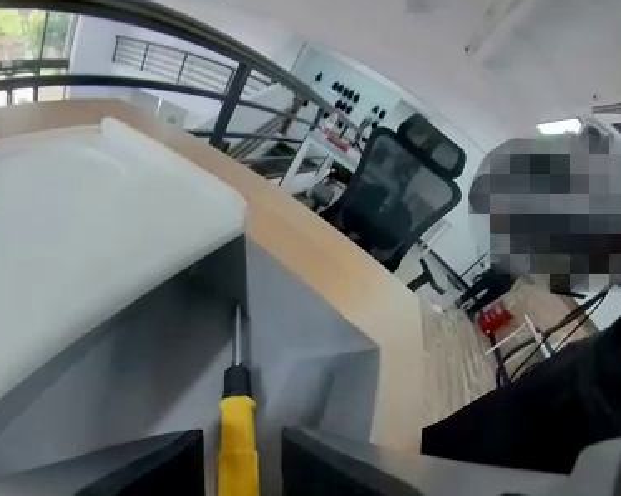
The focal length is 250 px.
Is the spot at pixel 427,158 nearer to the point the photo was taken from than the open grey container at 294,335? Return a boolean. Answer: false
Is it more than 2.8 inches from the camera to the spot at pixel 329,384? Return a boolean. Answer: true
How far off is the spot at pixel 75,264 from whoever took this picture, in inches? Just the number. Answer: 2.6
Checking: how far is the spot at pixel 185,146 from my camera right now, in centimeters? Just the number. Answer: 41.3
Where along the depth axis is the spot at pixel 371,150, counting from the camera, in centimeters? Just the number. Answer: 121.5
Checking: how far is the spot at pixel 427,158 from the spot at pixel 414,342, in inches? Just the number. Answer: 42.5
